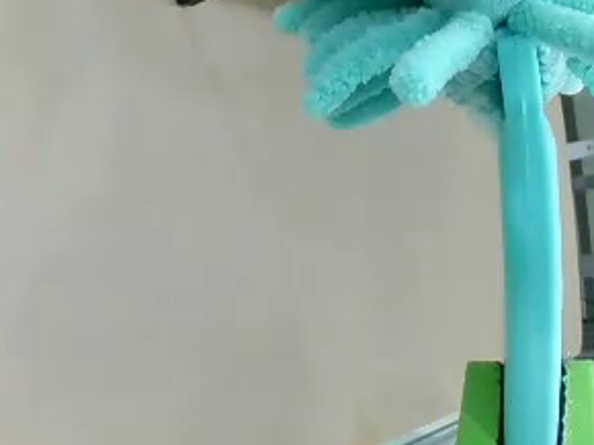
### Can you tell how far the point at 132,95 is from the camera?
I'd say 0.567 m.

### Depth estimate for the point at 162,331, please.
It's about 0.572 m away.

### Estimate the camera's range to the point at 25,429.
About 0.432 m.

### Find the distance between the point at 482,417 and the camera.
Maybe 0.124 m.

